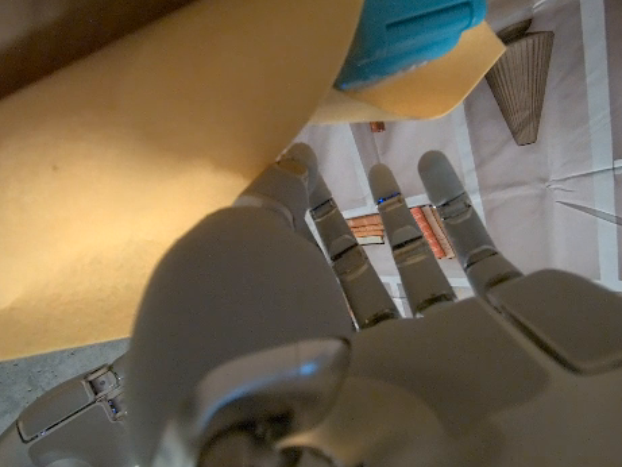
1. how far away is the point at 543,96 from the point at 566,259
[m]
That's roughly 0.21 m.
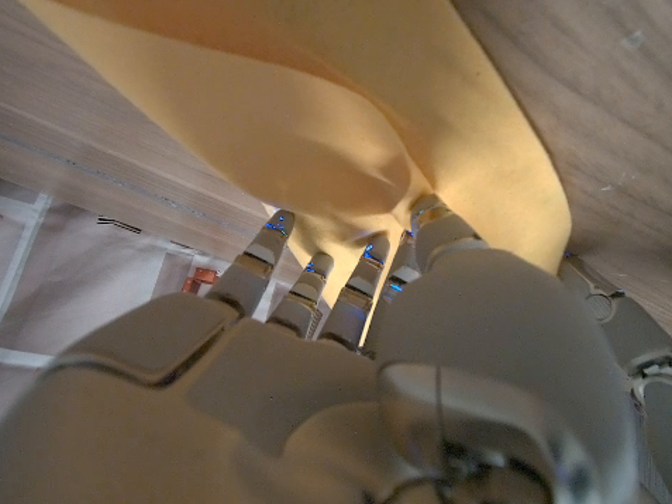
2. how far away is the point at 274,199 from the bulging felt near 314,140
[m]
That's roughly 0.04 m.
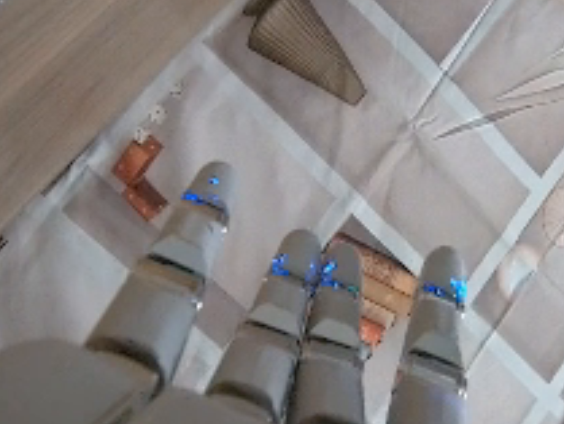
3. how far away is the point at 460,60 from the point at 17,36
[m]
That's roughly 0.43 m.
